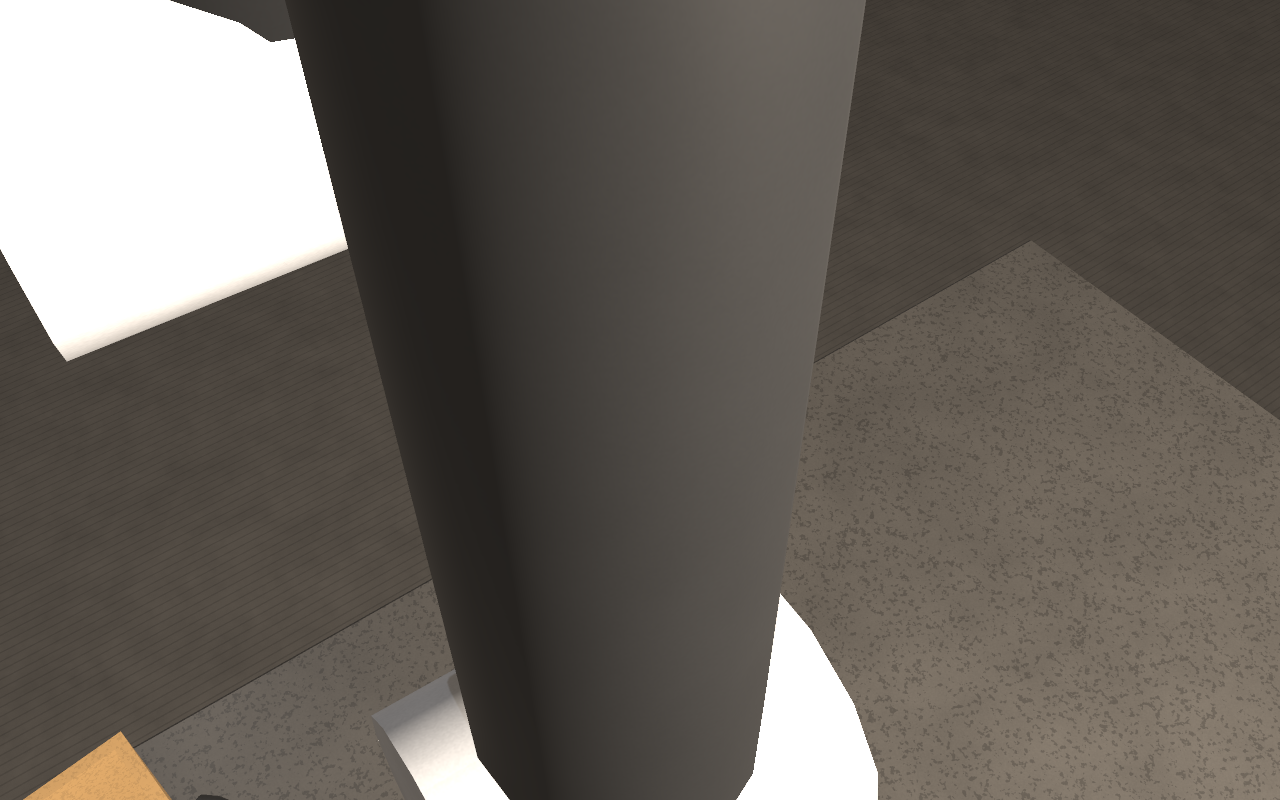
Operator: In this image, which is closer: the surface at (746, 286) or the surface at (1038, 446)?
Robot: The surface at (746, 286)
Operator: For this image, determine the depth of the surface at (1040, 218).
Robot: 1.991 m
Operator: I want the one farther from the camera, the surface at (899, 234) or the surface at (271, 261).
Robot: The surface at (899, 234)
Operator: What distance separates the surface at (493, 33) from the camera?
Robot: 0.104 m
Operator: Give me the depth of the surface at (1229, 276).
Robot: 1.900 m
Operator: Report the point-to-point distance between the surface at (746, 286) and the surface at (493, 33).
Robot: 0.043 m
